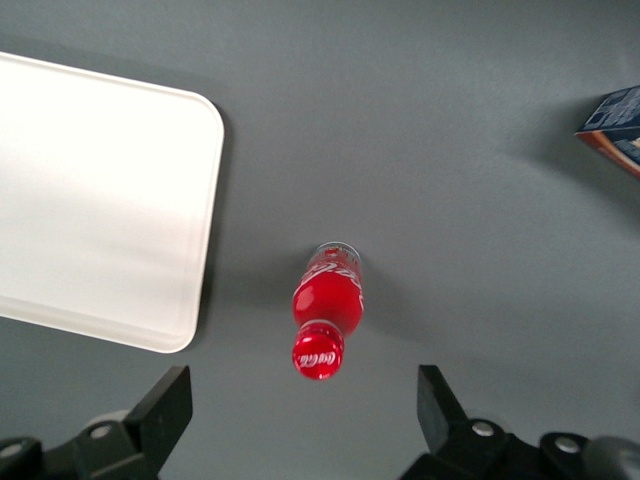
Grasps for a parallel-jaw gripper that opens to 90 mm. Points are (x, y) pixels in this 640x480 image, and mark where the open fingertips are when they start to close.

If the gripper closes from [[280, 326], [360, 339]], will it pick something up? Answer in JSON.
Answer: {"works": true}

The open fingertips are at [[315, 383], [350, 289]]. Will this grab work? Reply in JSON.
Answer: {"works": true}

